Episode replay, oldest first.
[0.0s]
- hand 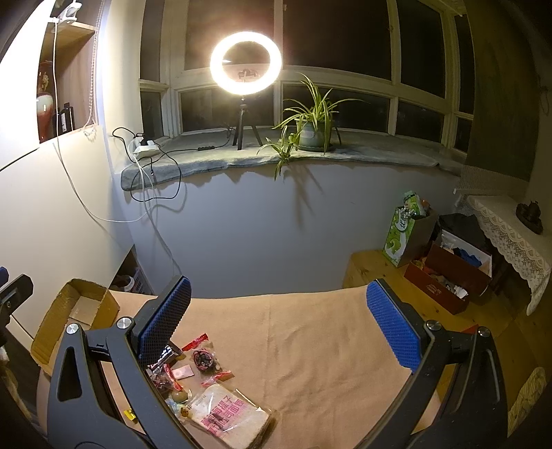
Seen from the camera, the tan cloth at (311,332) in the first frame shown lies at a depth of 33.9 centimeters.
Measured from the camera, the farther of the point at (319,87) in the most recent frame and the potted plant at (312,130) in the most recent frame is the point at (319,87) in the most recent frame.
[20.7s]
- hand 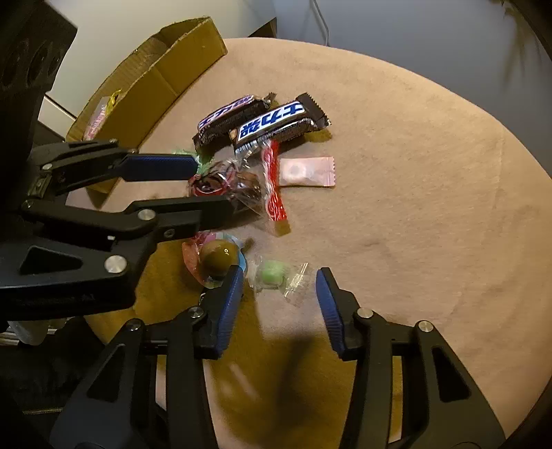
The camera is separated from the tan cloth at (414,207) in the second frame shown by 12.1 centimeters.
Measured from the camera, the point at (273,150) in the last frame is 14.0 centimeters away.
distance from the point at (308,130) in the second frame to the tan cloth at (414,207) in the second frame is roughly 9.1 centimeters
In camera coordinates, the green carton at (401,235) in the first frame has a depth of 75.2 centimeters.
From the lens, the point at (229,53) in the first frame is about 62.3 centimeters away.
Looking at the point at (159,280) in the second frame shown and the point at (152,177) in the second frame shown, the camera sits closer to the point at (152,177) in the second frame shown.
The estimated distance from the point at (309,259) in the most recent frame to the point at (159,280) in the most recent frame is 11.8 centimeters.
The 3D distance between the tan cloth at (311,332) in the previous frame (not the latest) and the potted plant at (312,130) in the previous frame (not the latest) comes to 56.9 centimeters.
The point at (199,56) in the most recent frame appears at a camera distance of 19.1 centimeters.
